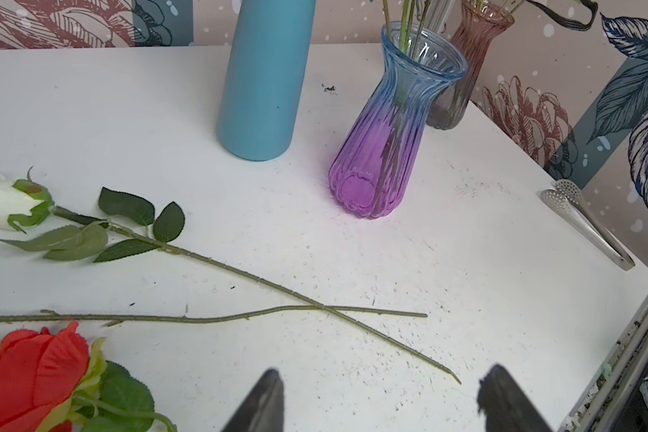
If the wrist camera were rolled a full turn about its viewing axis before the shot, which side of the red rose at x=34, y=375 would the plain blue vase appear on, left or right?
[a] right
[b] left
a
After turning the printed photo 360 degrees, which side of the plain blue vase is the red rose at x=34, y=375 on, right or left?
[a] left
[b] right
a
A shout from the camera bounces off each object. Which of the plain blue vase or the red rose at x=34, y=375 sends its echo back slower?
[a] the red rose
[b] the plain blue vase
b
